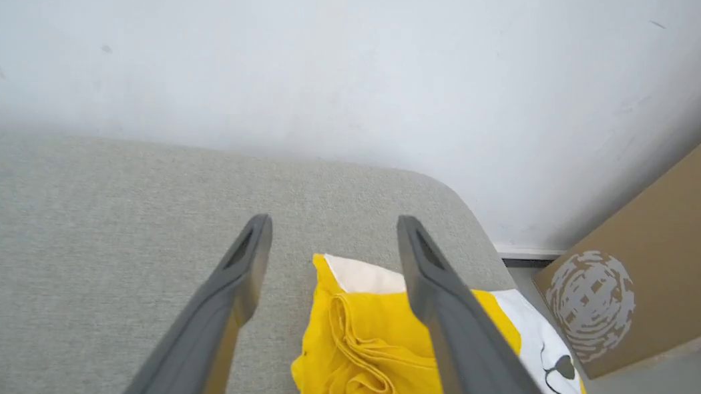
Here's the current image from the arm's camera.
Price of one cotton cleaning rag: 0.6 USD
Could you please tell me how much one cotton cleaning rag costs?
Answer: One cotton cleaning rag costs 0.6 USD.
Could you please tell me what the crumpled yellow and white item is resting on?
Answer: A grey fabric-like surface
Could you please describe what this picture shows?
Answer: Two dark gripper fingers reach over a crumpled yellow and white cloth item on a grey surface, with a pale wall behind and a brown box with a white circular print on the right.
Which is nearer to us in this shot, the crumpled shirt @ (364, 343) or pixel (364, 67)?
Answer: crumpled shirt @ (364, 343)
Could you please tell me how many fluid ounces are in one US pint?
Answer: 16 US fluid ounces
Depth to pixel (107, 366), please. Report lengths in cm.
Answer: 17.8
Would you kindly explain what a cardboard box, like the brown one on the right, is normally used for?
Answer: It is normally used for storing or shipping things.
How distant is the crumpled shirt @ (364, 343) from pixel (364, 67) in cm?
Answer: 33.9
